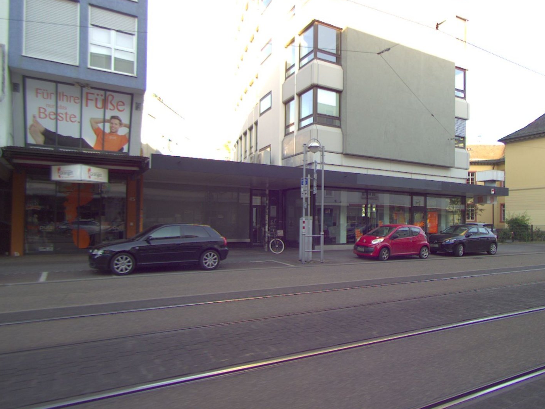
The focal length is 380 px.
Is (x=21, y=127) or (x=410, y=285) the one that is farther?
(x=21, y=127)

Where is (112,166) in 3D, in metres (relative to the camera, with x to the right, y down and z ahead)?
(-6.08, -1.38, 15.03)

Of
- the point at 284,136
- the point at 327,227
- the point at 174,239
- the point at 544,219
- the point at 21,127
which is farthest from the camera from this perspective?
the point at 544,219

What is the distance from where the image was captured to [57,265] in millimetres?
12199

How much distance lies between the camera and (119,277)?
1002 cm

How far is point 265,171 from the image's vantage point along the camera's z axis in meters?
15.8

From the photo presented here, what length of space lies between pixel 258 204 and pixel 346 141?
19.5 feet

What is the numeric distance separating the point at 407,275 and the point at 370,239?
6.23 meters

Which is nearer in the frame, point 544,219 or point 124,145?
point 124,145

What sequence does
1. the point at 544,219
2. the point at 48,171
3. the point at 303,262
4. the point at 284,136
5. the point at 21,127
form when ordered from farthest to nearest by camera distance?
1. the point at 544,219
2. the point at 284,136
3. the point at 48,171
4. the point at 21,127
5. the point at 303,262

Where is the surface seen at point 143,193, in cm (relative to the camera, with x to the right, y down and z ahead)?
(-585, -47, 1789)

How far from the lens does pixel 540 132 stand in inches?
1242

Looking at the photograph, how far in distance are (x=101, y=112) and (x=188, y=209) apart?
553 centimetres

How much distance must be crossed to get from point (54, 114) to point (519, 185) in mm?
35696

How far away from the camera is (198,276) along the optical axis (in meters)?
10.1

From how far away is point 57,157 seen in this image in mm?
13288

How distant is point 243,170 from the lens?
1537 centimetres

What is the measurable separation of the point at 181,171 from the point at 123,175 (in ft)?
10.4

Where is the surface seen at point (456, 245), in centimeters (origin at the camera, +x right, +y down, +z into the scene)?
(874, 188, 1754)

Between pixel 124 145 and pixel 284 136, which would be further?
pixel 284 136

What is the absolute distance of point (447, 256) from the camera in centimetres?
1604

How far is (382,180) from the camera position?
18.8 m

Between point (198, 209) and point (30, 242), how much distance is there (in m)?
6.88
